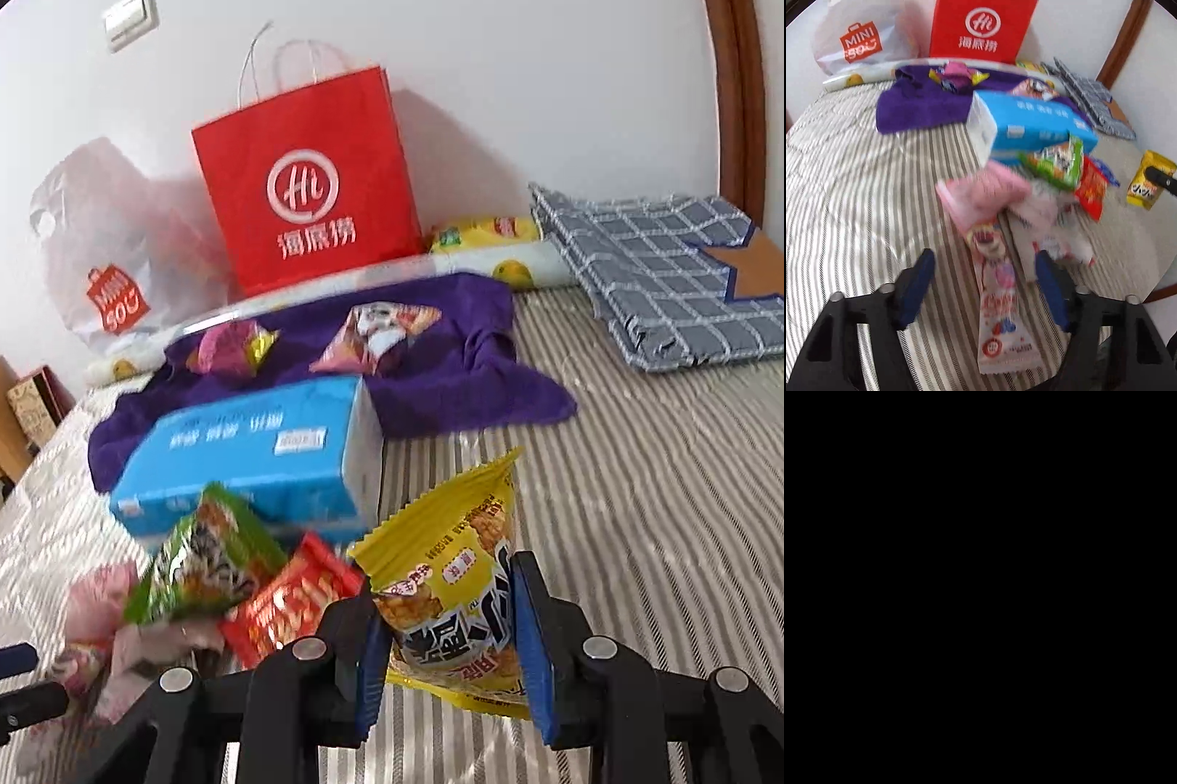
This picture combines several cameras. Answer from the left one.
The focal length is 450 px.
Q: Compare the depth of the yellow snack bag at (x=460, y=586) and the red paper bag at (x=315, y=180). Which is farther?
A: the red paper bag
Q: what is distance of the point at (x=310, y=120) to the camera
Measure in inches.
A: ~16.3 in
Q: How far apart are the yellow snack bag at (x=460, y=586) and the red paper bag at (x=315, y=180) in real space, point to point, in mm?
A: ~471 mm
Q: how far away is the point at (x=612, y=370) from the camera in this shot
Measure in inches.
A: ~12.1 in
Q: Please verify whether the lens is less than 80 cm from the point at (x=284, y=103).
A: yes
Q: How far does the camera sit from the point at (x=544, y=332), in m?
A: ~0.378 m
